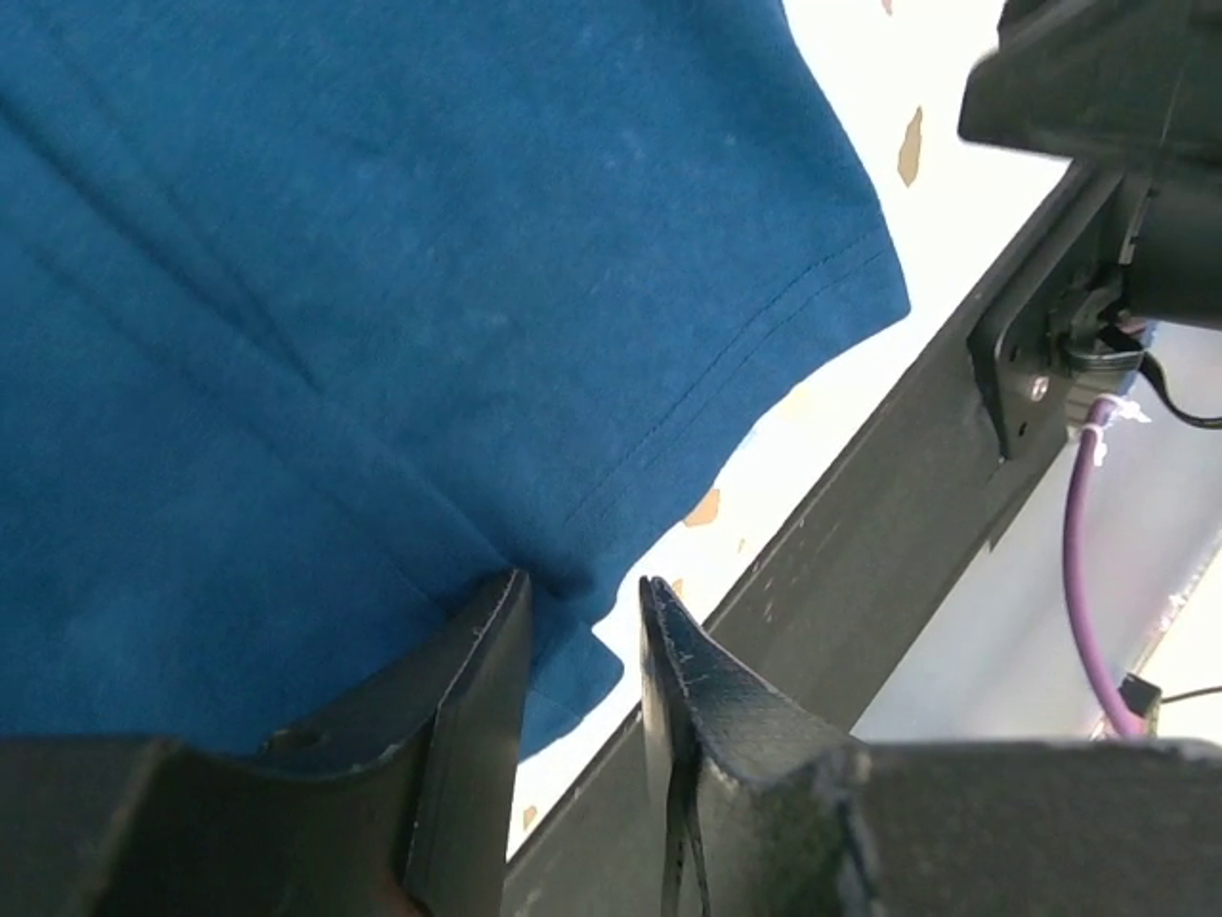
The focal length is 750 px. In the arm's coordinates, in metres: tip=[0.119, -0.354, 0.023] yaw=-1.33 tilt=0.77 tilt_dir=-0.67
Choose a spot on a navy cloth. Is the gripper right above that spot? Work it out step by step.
Navy cloth: at (401, 300)
Where the gripper would land: (558, 569)
Gap right in the image ≈ -0.026 m
Gap up in the image ≈ 0.058 m
Image right, in the arm's axes = (cos(yaw), sin(yaw)) = (cos(-1.33), sin(-1.33)) = (0.238, -0.971)
Image up, in the arm's axes = (-sin(yaw), cos(yaw)) = (0.971, 0.238)
Move = gap right × image right + gap up × image up = -0.026 × (0.238, -0.971) + 0.058 × (0.971, 0.238) = (0.050, 0.039) m
Target = tip + move = (0.119, -0.354) + (0.050, 0.039) = (0.169, -0.315) m
Length of the move = √(0.050² + 0.039²) = 0.063 m
Lined up (within 0.02 m)? 0.063 ≥ 0.02, so no
